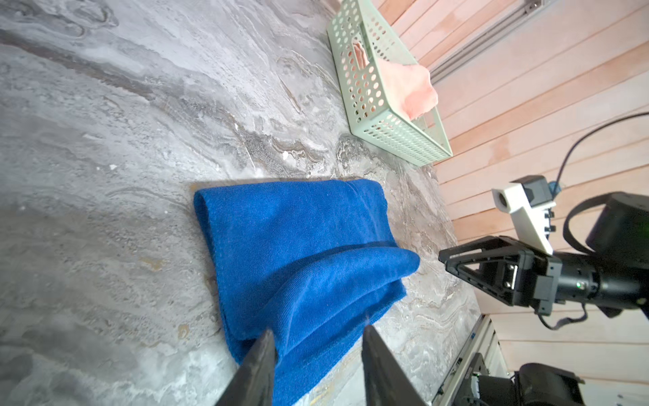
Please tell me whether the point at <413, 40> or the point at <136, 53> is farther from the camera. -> point at <413, 40>
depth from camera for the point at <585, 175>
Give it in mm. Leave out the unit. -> 564
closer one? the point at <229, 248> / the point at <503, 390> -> point at <229, 248>
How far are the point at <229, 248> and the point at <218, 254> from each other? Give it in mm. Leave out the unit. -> 10
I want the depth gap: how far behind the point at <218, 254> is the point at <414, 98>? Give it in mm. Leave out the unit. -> 413
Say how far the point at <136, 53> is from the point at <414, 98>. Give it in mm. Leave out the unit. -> 583
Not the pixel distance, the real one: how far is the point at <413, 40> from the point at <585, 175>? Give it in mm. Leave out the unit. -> 544
